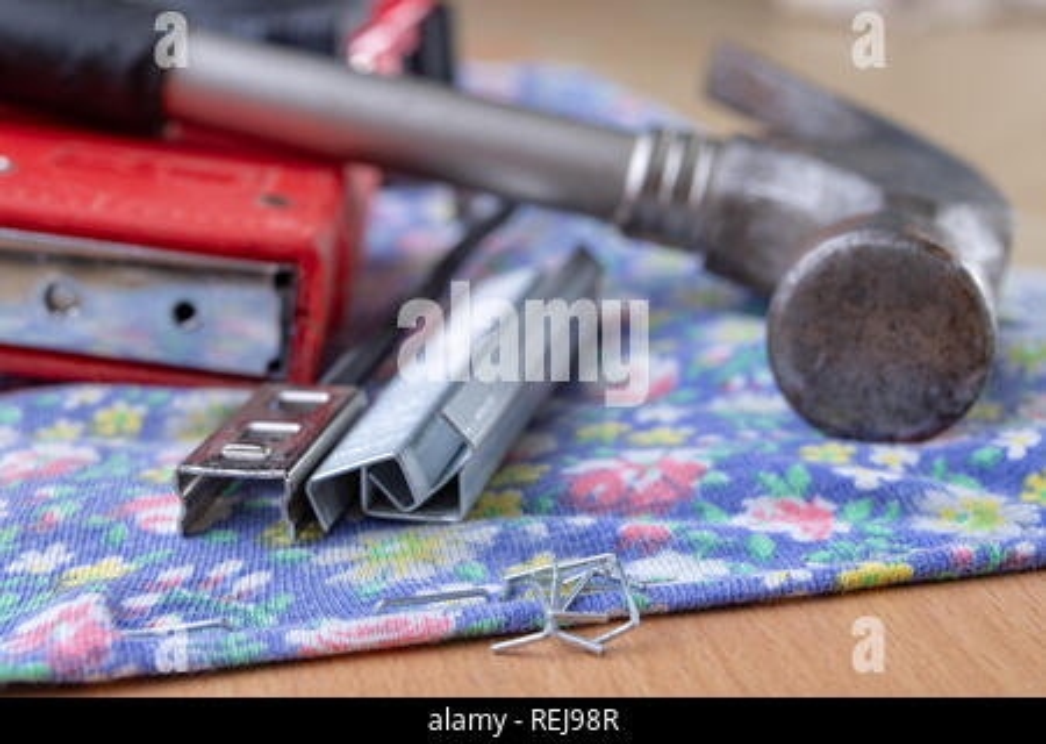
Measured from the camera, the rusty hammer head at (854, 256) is 27.9 cm away.
